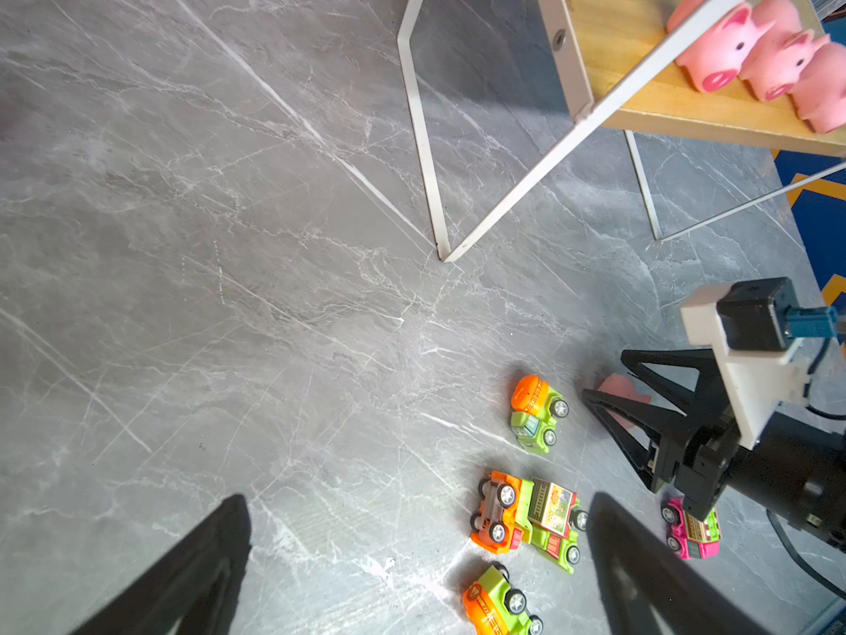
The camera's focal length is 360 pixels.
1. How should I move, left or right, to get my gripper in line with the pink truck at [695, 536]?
right
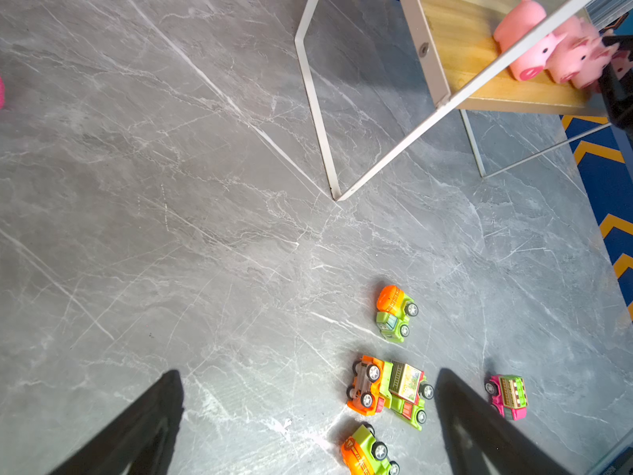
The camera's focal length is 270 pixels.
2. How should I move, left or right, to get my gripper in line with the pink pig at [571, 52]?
right
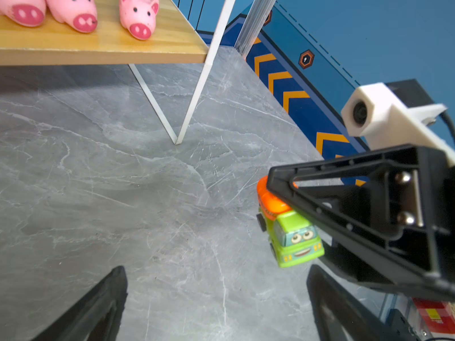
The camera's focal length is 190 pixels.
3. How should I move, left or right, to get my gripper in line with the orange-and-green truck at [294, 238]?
right
